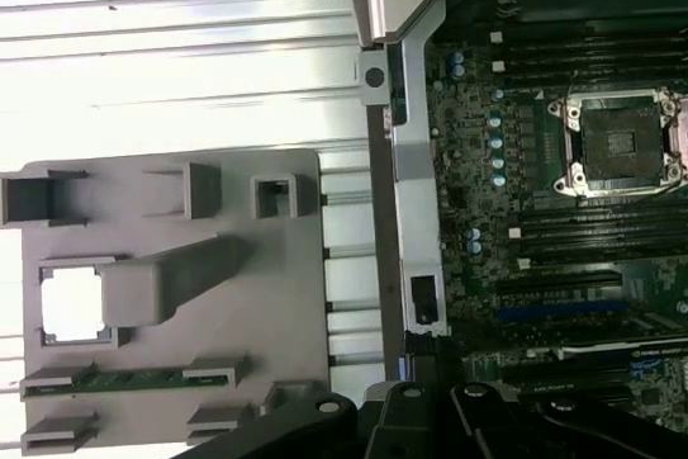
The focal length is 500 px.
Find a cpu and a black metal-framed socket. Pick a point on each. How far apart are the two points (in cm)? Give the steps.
Cpu: at (71, 302), depth ≈ 34.6 cm
Black metal-framed socket: at (621, 142), depth ≈ 35.9 cm
Gap in the image plane ≈ 40.4 cm
Depth gap = 35.9 - 34.6 = 1.3 cm
Total distance = sqrt(gap in the image plane^2 + depth gap^2) = sqrt(40.4^2 + 1.3^2) = 40.4 cm
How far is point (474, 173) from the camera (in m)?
0.36
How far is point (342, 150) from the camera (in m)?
0.38
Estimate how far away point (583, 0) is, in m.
0.33
